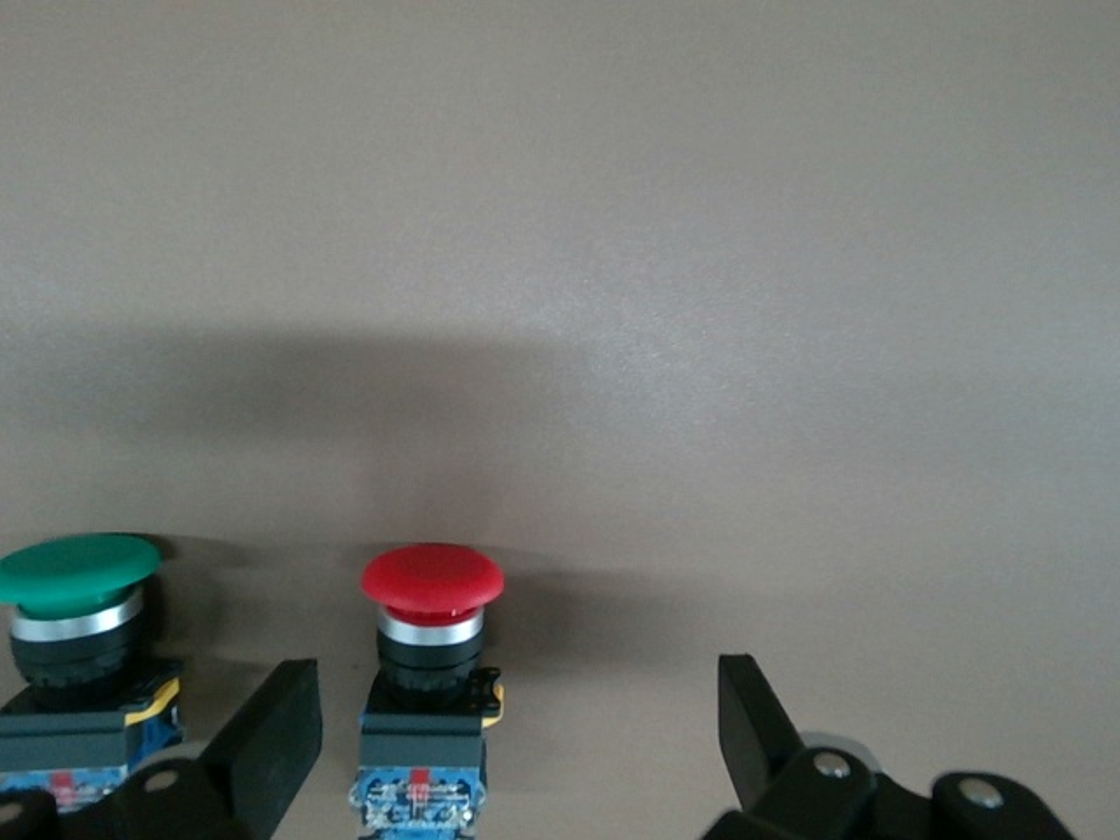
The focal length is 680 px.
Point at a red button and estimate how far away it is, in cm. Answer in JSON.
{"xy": [438, 585], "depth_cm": 18.2}
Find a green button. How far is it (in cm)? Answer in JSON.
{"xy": [72, 576], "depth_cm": 17.2}
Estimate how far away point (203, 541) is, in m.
0.200
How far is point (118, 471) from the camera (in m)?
0.195
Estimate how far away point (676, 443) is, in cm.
21.2
